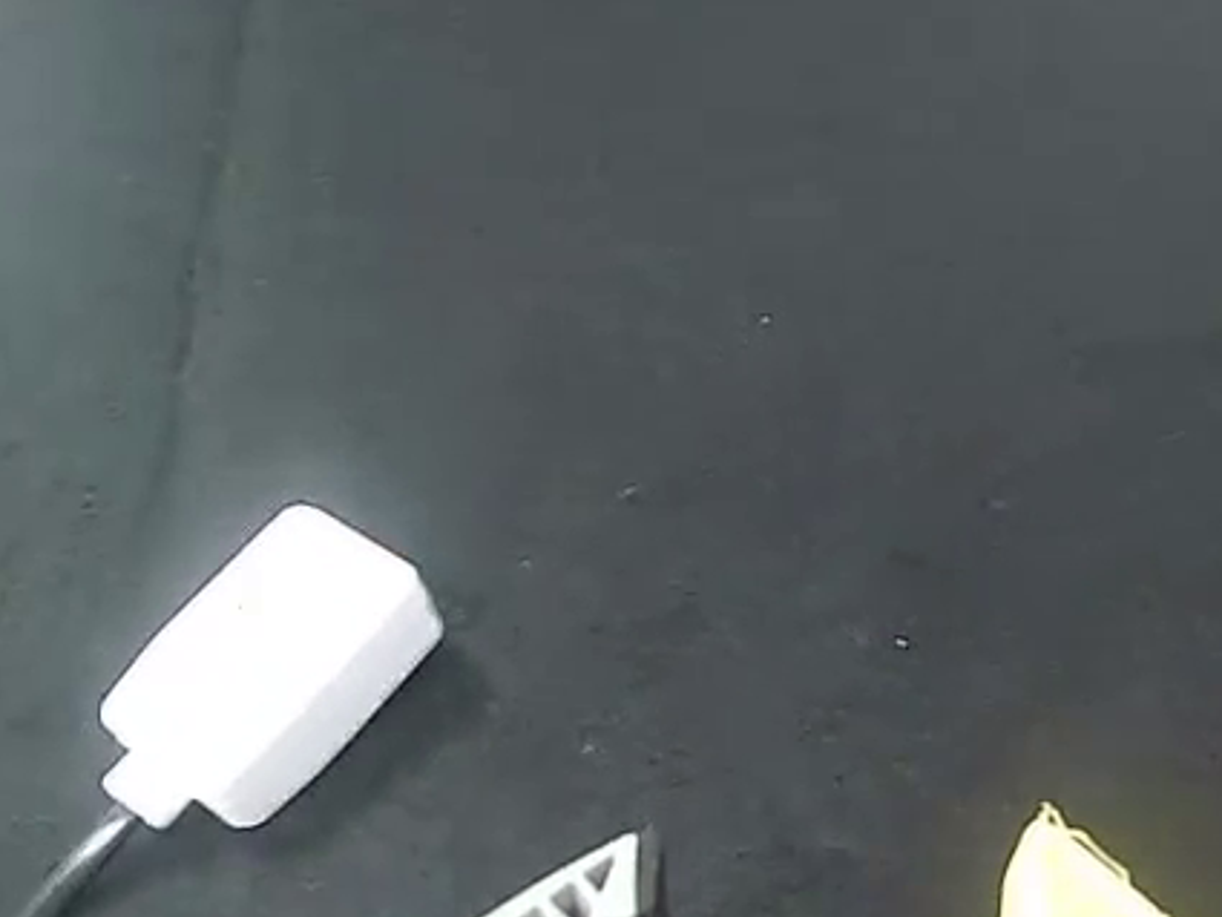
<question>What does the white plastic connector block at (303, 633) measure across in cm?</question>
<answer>around 3.6 cm</answer>
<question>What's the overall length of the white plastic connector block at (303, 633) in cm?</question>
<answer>around 5.9 cm</answer>
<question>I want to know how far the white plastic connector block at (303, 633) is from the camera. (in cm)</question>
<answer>around 22.0 cm</answer>
